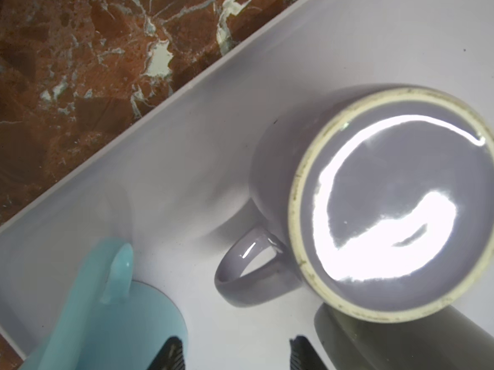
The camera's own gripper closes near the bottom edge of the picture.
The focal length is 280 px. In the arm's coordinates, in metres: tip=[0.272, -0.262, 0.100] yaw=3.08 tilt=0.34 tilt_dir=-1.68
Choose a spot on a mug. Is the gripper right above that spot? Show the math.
Mug: at (380, 176)
Going straight down, the gripper lands at: (232, 257)
Gap right in the image ≈ 0.048 m
Gap up in the image ≈ 0.055 m
Image right, in the arm's axes = (cos(yaw), sin(yaw)) = (cos(3.08), sin(3.08)) = (-0.998, 0.062)
Image up, in the arm's axes = (-sin(yaw), cos(yaw)) = (-0.062, -0.998)
Move = gap right * image right + gap up * image up = 0.048 * (-0.998, 0.062) + 0.055 * (-0.062, -0.998) = (-0.051, -0.052) m
Goal = tip + move = (0.272, -0.262) + (-0.051, -0.052) = (0.221, -0.314) m
Distance to move = sqrt((-0.051)^2 + (-0.052)^2) = 0.073 m
Lined up (within 0.02 m)? 0.073 >= 0.02, so no
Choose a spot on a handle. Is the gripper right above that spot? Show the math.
Handle: at (64, 345)
Going straight down, the gripper lands at: (232, 257)
Gap right in the image ≈ -0.066 m
Gap up in the image ≈ -0.006 m
Image right, in the arm's axes = (cos(yaw), sin(yaw)) = (cos(3.08), sin(3.08)) = (-0.998, 0.062)
Image up, in the arm's axes = (-sin(yaw), cos(yaw)) = (-0.062, -0.998)
Move = gap right * image right + gap up * image up = -0.066 * (-0.998, 0.062) + (-0.006) * (-0.062, -0.998) = (0.066, 0.002) m
Goal = tip + move = (0.272, -0.262) + (0.066, 0.002) = (0.338, -0.260) m
Distance to move = sqrt(0.066^2 + 0.002^2) = 0.066 m
Lined up (within 0.02 m)? 0.066 >= 0.02, so no
